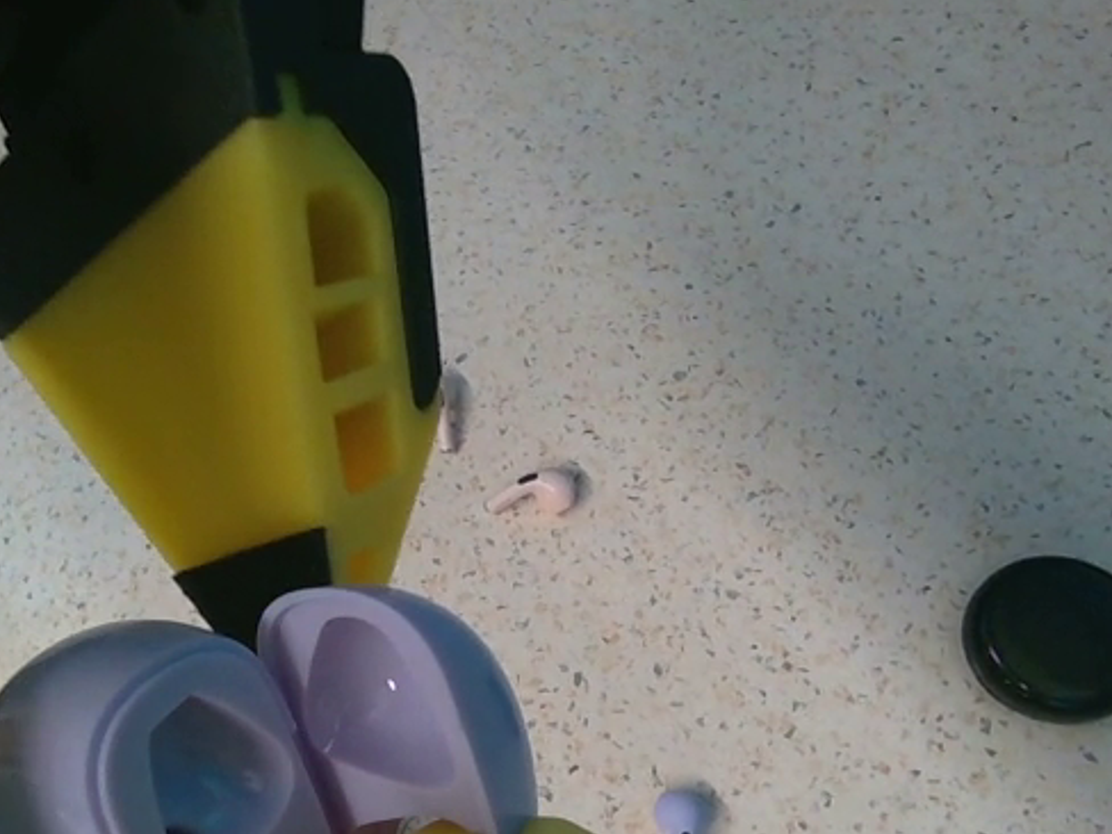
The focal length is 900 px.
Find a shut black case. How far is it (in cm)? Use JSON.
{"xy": [1060, 636], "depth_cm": 25.2}
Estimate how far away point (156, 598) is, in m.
0.35
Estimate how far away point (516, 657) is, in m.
0.30
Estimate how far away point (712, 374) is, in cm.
32.6
